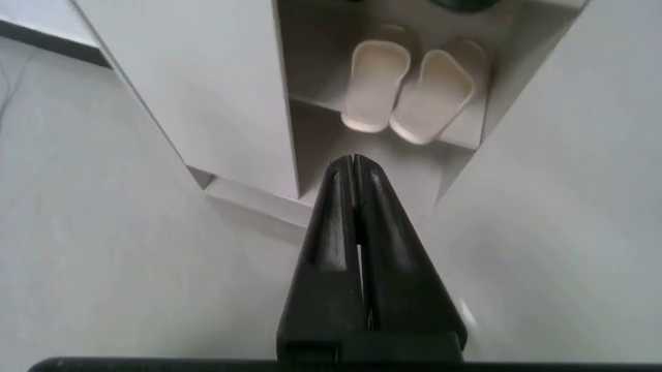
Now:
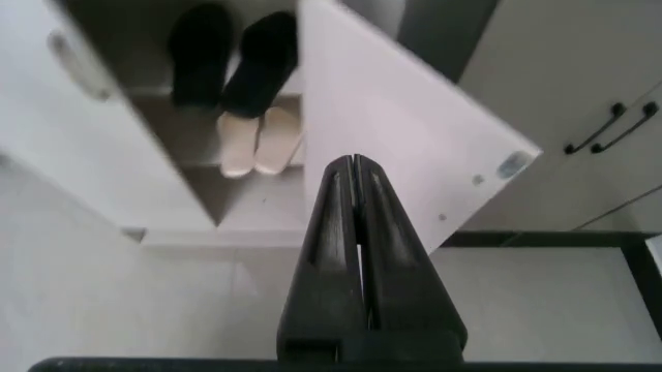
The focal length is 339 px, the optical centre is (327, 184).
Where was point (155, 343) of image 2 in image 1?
[186, 312]
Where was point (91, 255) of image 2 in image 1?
[153, 187]
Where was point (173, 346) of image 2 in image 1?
[204, 323]
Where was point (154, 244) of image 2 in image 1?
[219, 197]
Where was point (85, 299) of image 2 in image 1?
[131, 232]
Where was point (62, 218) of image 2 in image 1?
[138, 139]
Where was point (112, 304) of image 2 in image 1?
[155, 248]
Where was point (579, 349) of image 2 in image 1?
out of view
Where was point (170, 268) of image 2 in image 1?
[229, 229]
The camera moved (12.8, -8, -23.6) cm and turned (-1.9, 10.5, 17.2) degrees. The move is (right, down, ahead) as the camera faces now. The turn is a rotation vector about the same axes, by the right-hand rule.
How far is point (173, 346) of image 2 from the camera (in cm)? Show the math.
In image 1: (204, 323)
Lens distortion: small
Corrected for the turn = (204, 323) rotated by (1.9, -10.5, -17.2) degrees = (181, 361)
Shift in y = 361 − 346 = 15 px
Pixels from centre = 361 − 184 = 177 px
Depth = (focal length × move down − pixels from centre × move ahead) / shift = (339 × (-8) − 177 × (-23.6)) / 15 = (-2712 − (-4177.2)) / 15 = 1465.2 / 15 = 97.7 cm
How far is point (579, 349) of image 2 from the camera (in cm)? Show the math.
In image 1: out of view, so can't triangulate
Depth by eye ≈ 103.2 cm
